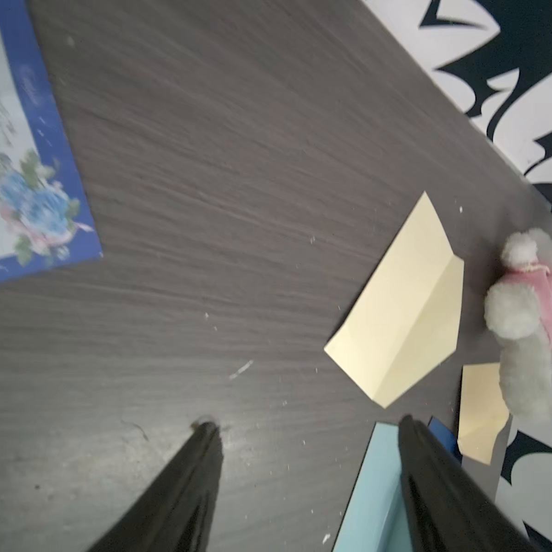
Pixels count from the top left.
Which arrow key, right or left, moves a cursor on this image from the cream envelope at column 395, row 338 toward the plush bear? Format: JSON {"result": "right"}
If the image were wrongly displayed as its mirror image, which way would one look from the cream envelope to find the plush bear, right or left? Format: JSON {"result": "left"}
